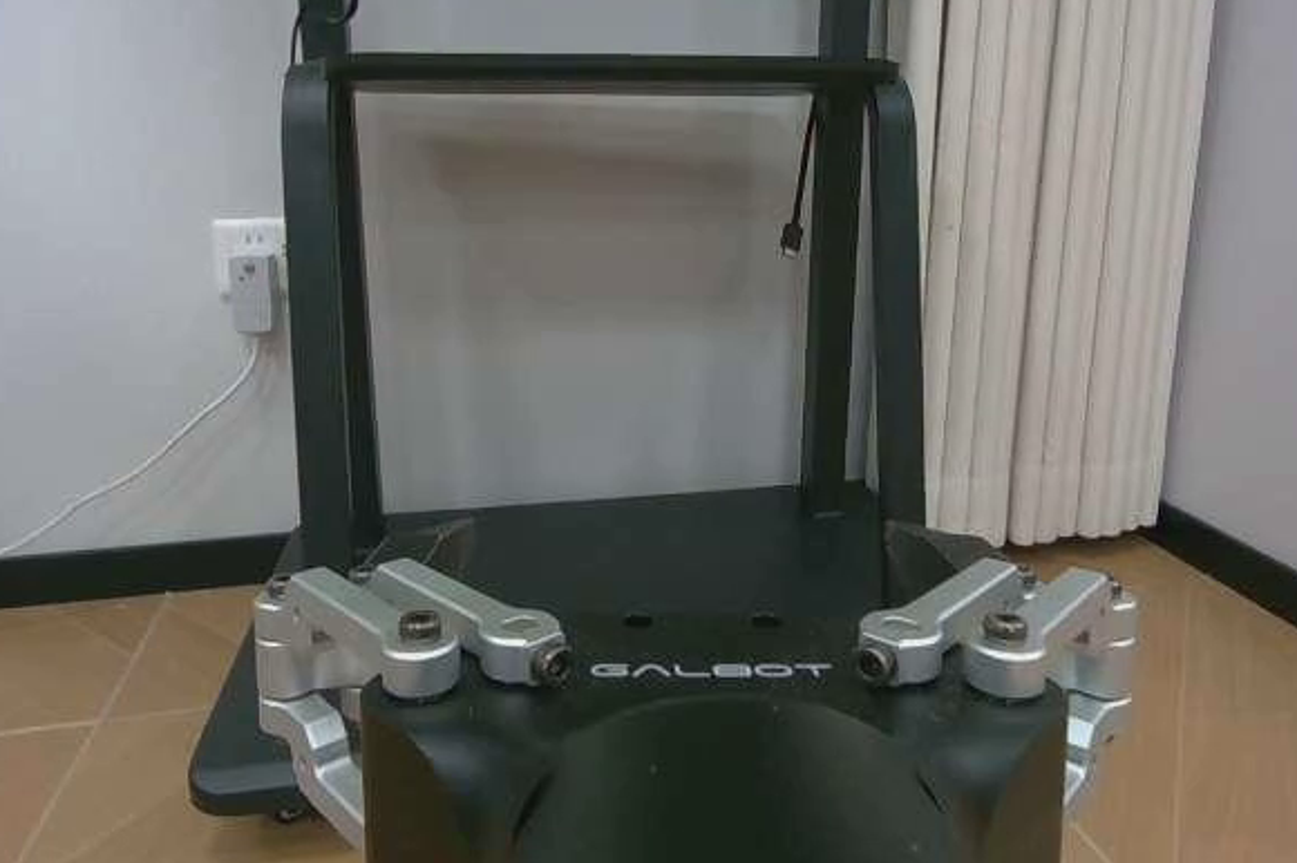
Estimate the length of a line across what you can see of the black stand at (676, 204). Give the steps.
Actual size ~ 54.7 cm
Edges: (288, 204), (916, 205)
Size in the image = sqrt((916 - 288)**2 + (205 - 204)**2) = 628 px
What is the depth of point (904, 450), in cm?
80.8
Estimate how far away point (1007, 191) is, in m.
0.959
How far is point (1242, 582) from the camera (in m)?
1.008
